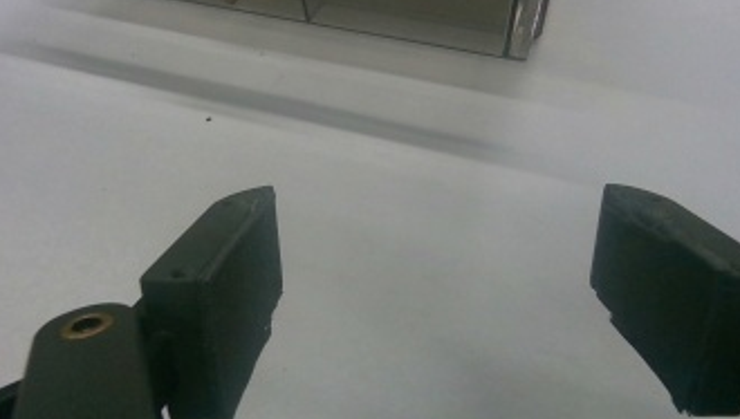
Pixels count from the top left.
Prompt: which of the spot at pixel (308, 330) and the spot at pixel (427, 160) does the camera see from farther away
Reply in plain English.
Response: Given the spot at pixel (308, 330) and the spot at pixel (427, 160), the farther one from the lens is the spot at pixel (427, 160).

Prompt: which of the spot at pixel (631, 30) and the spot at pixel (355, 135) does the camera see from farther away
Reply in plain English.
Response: Given the spot at pixel (631, 30) and the spot at pixel (355, 135), the farther one from the lens is the spot at pixel (631, 30).

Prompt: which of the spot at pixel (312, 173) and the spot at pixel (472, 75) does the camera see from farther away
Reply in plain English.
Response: Given the spot at pixel (312, 173) and the spot at pixel (472, 75), the farther one from the lens is the spot at pixel (472, 75).

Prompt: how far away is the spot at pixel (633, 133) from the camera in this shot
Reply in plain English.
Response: Measured from the camera, the spot at pixel (633, 133) is 184 millimeters away.

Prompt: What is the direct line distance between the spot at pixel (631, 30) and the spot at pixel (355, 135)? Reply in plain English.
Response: A string stretched from the spot at pixel (631, 30) to the spot at pixel (355, 135) would measure 145 millimeters.

